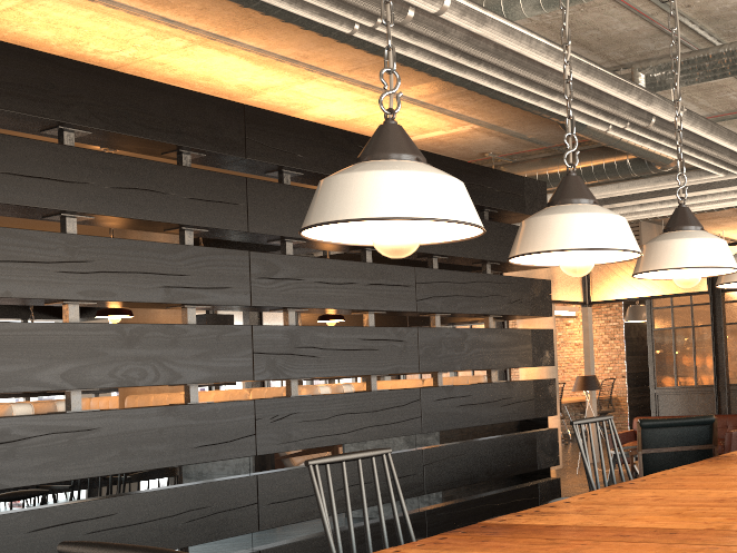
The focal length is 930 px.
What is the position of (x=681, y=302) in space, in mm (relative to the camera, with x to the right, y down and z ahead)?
(4188, 324, 12352)

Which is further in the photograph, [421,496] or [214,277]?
[421,496]

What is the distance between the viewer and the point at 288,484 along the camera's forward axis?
5.32m

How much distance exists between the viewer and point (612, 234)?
2313 mm

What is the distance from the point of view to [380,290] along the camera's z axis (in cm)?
593

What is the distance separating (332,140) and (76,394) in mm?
1968

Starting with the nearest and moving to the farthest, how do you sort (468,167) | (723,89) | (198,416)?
(198,416) → (723,89) → (468,167)

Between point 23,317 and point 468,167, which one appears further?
point 23,317

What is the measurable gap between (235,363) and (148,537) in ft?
3.02

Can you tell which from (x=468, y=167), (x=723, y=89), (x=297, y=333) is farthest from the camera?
(x=468, y=167)

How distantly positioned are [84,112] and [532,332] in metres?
3.41

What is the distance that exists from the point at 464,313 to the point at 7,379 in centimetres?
285

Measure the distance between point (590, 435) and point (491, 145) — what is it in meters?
3.87

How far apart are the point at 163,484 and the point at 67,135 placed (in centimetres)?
164

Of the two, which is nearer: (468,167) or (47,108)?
(47,108)

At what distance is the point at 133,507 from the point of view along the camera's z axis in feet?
15.5

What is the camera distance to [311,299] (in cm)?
556

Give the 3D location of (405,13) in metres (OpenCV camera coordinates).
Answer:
(0.15, -1.05, 3.94)

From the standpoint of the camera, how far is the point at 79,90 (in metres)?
4.79

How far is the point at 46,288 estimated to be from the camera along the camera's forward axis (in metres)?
4.59

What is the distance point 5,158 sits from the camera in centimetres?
454

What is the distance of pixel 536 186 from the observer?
7200mm

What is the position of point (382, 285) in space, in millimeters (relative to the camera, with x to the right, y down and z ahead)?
(92, 54, 5948)
